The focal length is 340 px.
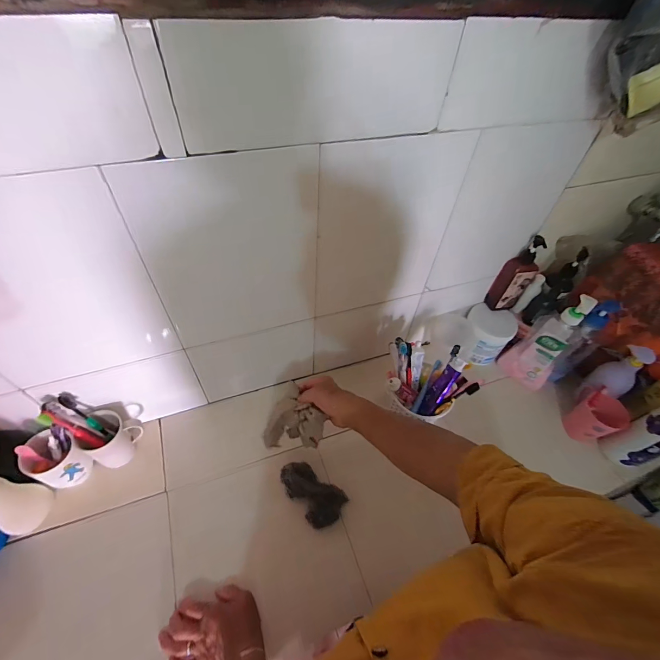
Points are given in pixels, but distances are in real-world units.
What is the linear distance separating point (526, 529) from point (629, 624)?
10.3 cm

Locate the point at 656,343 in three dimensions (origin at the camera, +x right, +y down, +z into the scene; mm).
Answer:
(666, 28, 697)

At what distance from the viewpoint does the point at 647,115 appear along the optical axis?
17.81 inches

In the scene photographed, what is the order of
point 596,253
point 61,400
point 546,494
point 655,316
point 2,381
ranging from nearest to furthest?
point 546,494 < point 2,381 < point 61,400 < point 655,316 < point 596,253

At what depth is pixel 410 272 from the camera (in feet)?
2.324

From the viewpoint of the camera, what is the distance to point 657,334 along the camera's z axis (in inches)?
26.88

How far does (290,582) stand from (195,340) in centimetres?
44.7

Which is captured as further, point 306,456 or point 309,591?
point 306,456

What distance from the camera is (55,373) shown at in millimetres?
570

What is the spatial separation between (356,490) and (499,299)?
54.9 cm

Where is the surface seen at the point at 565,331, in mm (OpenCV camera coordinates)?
(507, 4, 736)

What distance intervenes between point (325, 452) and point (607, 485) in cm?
60.0

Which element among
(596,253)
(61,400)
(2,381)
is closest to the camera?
(2,381)

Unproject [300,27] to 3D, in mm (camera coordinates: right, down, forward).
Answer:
(-31, -316, 357)

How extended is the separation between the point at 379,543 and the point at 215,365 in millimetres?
449

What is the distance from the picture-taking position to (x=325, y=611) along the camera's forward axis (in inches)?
22.02

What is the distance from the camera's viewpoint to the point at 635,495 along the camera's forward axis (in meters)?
0.917

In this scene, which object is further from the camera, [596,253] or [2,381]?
[596,253]

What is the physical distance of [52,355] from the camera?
549mm

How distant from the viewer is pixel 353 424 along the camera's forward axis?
0.551 m

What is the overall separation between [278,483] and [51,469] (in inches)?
15.15

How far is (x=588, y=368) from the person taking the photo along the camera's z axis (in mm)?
795

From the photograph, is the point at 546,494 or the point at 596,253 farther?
the point at 596,253
